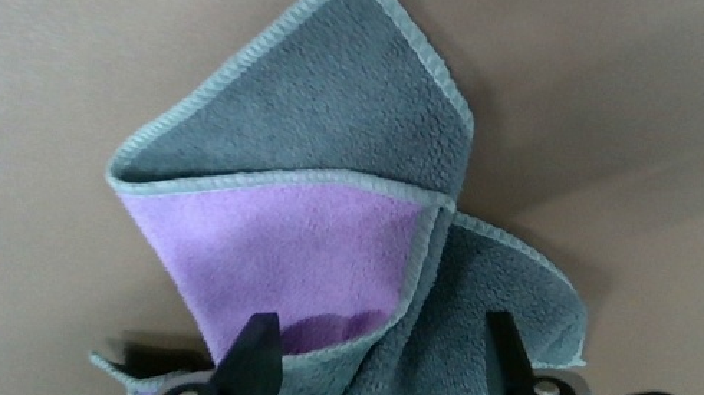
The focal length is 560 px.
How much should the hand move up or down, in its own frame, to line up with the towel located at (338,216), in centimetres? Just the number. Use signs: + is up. 2.7
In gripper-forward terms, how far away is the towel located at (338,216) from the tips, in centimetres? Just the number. 3.3
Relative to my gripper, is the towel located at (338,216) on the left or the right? left
